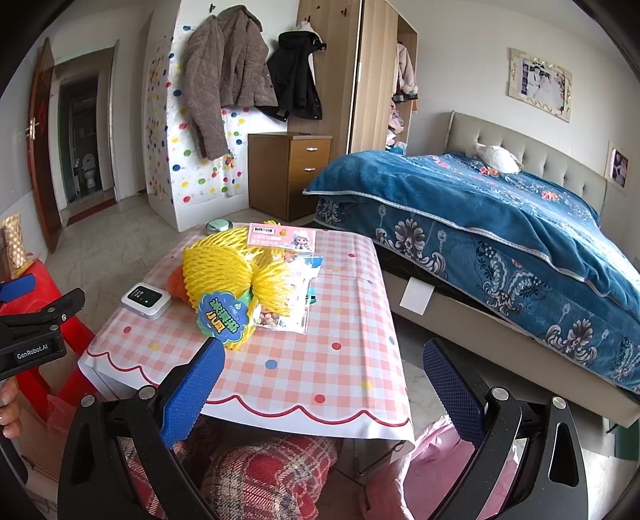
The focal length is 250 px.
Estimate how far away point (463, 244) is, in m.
0.536
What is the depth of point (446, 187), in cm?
55.0
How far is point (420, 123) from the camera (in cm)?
212.6
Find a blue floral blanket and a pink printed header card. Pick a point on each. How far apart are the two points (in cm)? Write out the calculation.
Blue floral blanket: at (519, 243), depth ≈ 44.6 cm
Pink printed header card: at (270, 235), depth ≈ 32.4 cm
Difference in the image plane ≈ 53.5 cm
Depth difference = 44.6 - 32.4 = 12.2 cm
Straight-line distance = √(difference in the image plane² + depth difference²) = √(53.5² + 12.2²) = 54.9 cm
